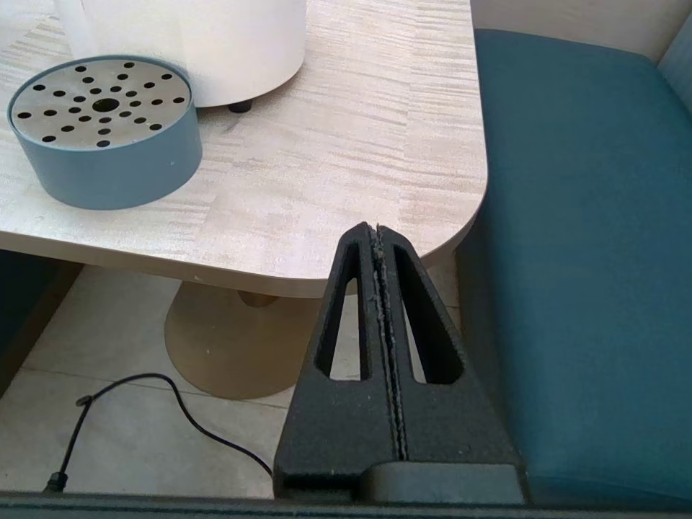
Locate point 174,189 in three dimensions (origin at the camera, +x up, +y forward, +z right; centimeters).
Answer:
(5.0, 33.1, -12.4)

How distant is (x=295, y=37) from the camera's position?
39.7cm

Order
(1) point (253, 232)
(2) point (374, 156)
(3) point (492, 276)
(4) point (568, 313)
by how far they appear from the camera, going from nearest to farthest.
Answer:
(1) point (253, 232) → (2) point (374, 156) → (4) point (568, 313) → (3) point (492, 276)

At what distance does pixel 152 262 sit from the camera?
294mm

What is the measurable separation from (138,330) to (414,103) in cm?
86.1

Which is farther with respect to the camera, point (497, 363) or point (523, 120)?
point (523, 120)

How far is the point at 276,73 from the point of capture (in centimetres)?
39.6

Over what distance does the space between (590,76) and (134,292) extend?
4.027 ft

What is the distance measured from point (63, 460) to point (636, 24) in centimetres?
168.2

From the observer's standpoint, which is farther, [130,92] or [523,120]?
[523,120]

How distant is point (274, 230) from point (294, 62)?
0.181 meters

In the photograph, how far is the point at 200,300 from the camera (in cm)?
109.0

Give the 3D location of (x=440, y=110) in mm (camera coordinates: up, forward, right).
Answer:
(137, 434, 86)

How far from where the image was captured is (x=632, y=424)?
58.4 centimetres

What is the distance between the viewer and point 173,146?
12.26 inches

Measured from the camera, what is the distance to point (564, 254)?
758mm

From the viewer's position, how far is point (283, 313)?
1.088 m

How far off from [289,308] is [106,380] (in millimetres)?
420

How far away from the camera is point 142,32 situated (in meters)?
0.336

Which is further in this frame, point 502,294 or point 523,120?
point 523,120

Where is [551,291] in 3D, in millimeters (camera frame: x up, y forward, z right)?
(-49, 708, 308)

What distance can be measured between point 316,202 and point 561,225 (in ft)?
1.985

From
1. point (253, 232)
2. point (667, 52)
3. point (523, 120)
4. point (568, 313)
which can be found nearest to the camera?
point (253, 232)
